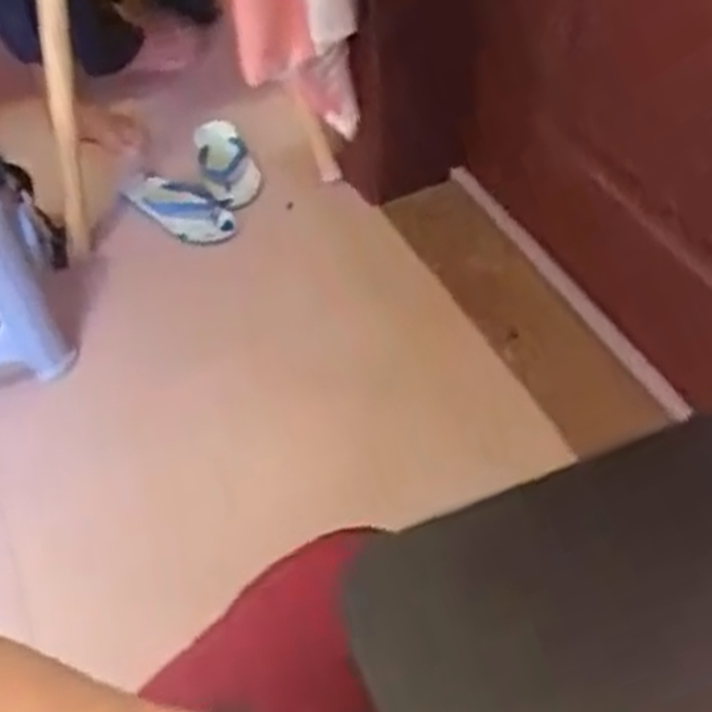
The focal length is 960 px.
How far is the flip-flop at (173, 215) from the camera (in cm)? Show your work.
Endpoints: (142, 176), (226, 241)
Actual span ~ 17.1 cm
Span in pixels = sqrt((226 - 142)**2 + (241 - 176)**2) = 106 px
Depth = focal length * actual span / span in pixels = 960 * 17.1 / 106 = 154.9 cm
